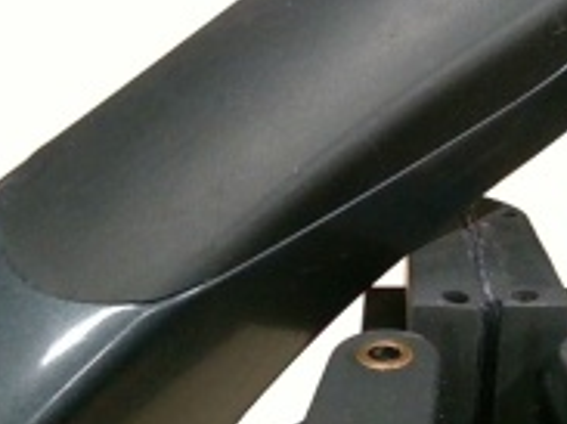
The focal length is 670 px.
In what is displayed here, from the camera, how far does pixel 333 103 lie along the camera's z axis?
0.264 feet

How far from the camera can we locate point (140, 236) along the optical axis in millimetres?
81

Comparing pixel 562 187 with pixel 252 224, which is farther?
pixel 562 187

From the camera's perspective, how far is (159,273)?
0.079m

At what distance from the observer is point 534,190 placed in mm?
258

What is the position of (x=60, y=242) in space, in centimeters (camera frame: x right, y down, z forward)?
(-2.5, 0.4, 8.4)

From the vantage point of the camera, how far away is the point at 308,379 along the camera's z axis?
19.7 cm

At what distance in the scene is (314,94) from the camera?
81mm

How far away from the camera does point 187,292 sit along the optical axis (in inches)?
3.10

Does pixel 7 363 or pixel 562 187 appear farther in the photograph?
pixel 562 187

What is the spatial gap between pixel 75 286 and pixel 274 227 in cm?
2.3

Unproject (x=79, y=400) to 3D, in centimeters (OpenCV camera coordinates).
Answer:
(-2.2, 2.1, 7.7)

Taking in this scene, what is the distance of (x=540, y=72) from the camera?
8.3 cm

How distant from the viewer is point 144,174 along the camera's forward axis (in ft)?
0.275

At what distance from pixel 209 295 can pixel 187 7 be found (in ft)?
1.043

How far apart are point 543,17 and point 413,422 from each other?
0.051 metres

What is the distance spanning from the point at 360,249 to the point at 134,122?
0.032 metres

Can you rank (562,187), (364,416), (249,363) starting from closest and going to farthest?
(364,416)
(249,363)
(562,187)

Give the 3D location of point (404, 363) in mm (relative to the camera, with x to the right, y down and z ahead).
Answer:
(13, 17, 73)

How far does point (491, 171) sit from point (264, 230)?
32 millimetres

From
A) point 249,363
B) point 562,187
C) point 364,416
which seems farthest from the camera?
point 562,187

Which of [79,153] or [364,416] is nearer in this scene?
[364,416]

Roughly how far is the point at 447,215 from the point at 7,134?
23.9cm
